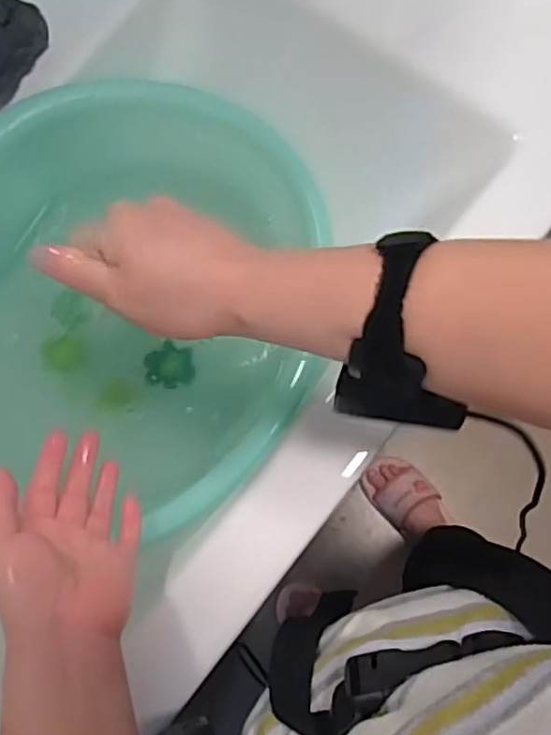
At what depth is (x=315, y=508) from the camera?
441 millimetres

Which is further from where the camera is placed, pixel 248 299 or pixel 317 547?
pixel 317 547

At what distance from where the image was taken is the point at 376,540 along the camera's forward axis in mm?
1281

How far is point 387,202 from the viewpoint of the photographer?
1.906 ft

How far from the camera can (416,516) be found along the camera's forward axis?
1207mm

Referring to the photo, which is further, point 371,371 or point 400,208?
point 400,208

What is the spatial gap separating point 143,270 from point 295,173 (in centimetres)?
23.6

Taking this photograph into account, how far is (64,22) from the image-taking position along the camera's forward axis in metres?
0.57

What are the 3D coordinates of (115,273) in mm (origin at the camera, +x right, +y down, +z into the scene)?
(-81, -46, 337)

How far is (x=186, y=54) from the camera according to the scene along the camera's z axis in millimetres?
591

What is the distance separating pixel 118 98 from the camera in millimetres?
538

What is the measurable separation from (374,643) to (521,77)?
0.43 meters

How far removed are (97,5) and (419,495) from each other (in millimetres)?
936

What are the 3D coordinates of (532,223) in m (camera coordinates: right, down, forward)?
(0.180, -0.098, 0.483)

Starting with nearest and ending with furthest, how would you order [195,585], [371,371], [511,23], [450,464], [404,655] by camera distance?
[404,655]
[371,371]
[195,585]
[511,23]
[450,464]

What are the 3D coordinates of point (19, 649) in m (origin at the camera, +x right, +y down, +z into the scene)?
(-0.133, 0.147, 0.325)

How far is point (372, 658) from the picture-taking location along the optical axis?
322 mm

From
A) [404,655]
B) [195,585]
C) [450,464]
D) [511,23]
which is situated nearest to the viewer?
[404,655]

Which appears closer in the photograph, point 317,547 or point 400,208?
point 400,208

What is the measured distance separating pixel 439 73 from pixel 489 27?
0.04 metres

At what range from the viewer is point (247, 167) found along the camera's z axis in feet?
1.85

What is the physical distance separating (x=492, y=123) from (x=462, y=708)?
0.44 meters

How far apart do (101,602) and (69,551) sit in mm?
47
